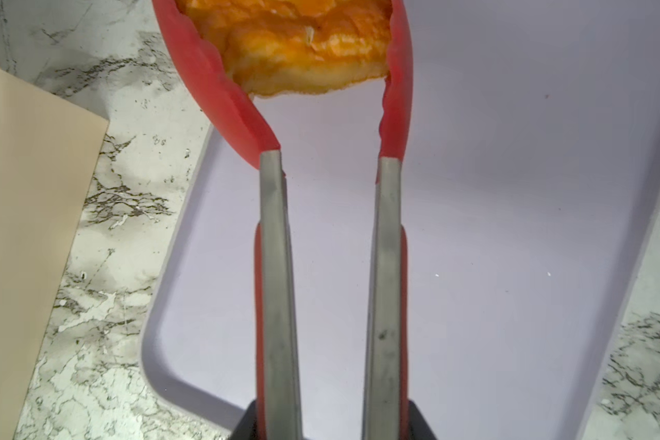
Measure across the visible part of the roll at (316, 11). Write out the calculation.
True size ≈ 7.6 cm
Edge pixels: (181, 11), (390, 11)
Size in the image = 390 − 181 = 209 px
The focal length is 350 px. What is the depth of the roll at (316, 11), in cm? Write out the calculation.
Distance = focal length × true size / size in the image = 350 × 7.6 / 209 = 12.7 cm
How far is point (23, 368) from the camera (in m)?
0.237
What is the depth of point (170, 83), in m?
0.242
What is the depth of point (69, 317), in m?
0.243
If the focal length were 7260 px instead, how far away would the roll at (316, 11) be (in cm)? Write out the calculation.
Distance = focal length × true size / size in the image = 7260 × 7.6 / 209 = 264.0 cm
